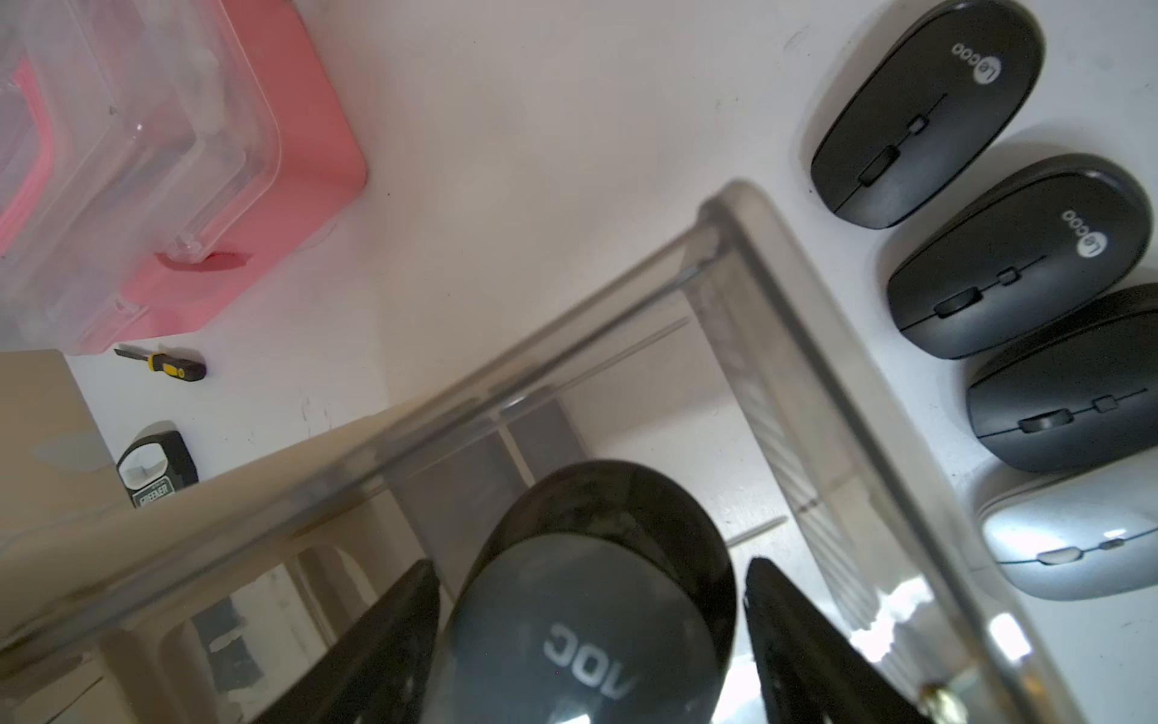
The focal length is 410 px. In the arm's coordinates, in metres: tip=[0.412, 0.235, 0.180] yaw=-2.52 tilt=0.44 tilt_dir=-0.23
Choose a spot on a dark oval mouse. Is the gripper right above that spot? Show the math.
Dark oval mouse: pixel (1063, 398)
Going straight down, the gripper lands at: (586, 588)
Offset right in the image: about 0.175 m
Offset up in the image: about 0.023 m
Image right, in the arm's axes = (cos(yaw), sin(yaw)) = (cos(-2.52), sin(-2.52)) = (-0.813, -0.582)
Image up, in the arm's axes = (-sin(yaw), cos(yaw)) = (0.582, -0.813)
Move = offset right * image right + offset up * image up = 0.175 * (-0.813, -0.582) + 0.023 * (0.582, -0.813) = (-0.129, -0.121) m
Target = tip + move = (0.412, 0.235) + (-0.129, -0.121) = (0.283, 0.114) m
Distance to move = sqrt((-0.129)^2 + (-0.121)^2) = 0.177 m
Lined up (within 0.02 m)? 0.177 >= 0.02, so no
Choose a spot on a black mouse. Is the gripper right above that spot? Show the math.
Black mouse: pixel (947, 88)
Going straight down, the gripper lands at: (586, 588)
Offset right in the image: about 0.116 m
Offset up in the image: about 0.146 m
Image right, in the arm's axes = (cos(yaw), sin(yaw)) = (cos(-2.52), sin(-2.52)) = (-0.813, -0.582)
Image up, in the arm's axes = (-sin(yaw), cos(yaw)) = (0.582, -0.813)
Move = offset right * image right + offset up * image up = 0.116 * (-0.813, -0.582) + 0.146 * (0.582, -0.813) = (-0.009, -0.186) m
Target = tip + move = (0.412, 0.235) + (-0.009, -0.186) = (0.403, 0.049) m
Distance to move = sqrt((-0.009)^2 + (-0.186)^2) = 0.186 m
Lined up (within 0.02 m)? 0.186 >= 0.02, so no
